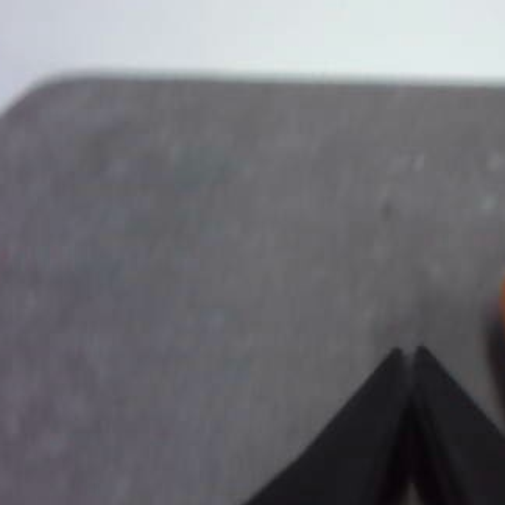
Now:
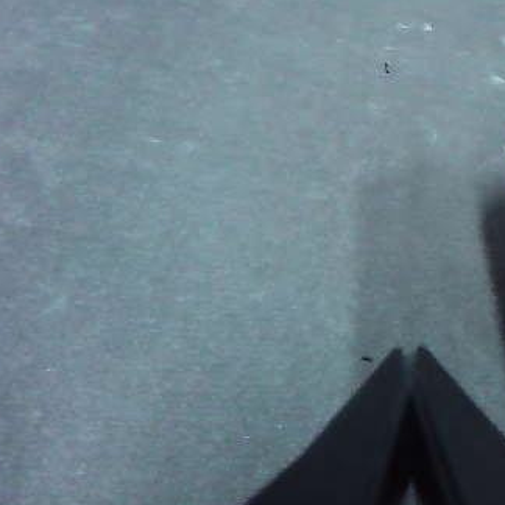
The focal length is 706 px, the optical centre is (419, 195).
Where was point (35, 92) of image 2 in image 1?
[80, 291]
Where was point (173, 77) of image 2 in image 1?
[199, 254]
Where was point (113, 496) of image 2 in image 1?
out of view
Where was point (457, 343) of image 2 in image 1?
hidden
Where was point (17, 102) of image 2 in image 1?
[67, 303]
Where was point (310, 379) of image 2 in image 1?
out of view
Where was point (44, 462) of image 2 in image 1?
out of view
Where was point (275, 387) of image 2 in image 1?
out of view
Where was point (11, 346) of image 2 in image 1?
out of view
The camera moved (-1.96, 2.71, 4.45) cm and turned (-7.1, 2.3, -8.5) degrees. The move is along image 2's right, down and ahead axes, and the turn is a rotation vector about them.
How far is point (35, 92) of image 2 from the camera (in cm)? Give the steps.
In image 1: (80, 291)
Lens distortion: small
Without the rotation = (80, 291) rotated by (7.1, -2.3, 8.5) degrees = (42, 150)
Disparity in y = 150 − 92 = 58 px
Pixels from centre = 150 − 195 = -45 px
Depth = (focal length × move down − pixels from centre × move ahead) ÷ disparity = (706 × 2.71 − (-45) × 4.45) ÷ 58 = (1913.26 − (-200.25)) ÷ 58 = 2113.51 ÷ 58 = 36.4 cm
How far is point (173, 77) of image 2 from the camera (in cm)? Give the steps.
In image 1: (199, 254)
Lens distortion: small
Without the rotation = (199, 254) rotated by (7.1, -2.3, 8.5) degrees = (168, 131)
Disparity in y = 131 − 77 = 54 px
Pixels from centre = 131 − 195 = -64 px
Depth = (focal length × move down − pixels from centre × move ahead) ÷ disparity = (706 × 2.71 − (-64) × 4.45) ÷ 54 = (1913.26 − (-284.8)) ÷ 54 = 2198.06 ÷ 54 = 40.7 cm
